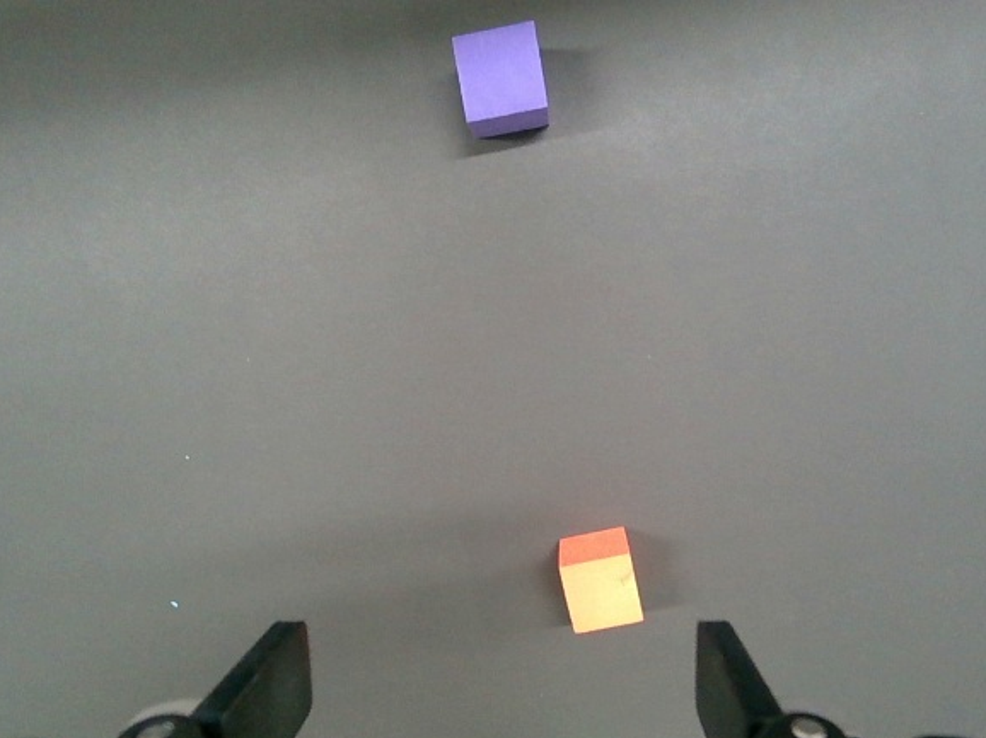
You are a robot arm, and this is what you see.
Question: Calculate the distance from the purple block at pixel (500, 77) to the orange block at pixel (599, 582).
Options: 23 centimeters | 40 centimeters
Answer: 40 centimeters

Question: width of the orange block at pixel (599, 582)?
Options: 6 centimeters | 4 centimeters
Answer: 6 centimeters

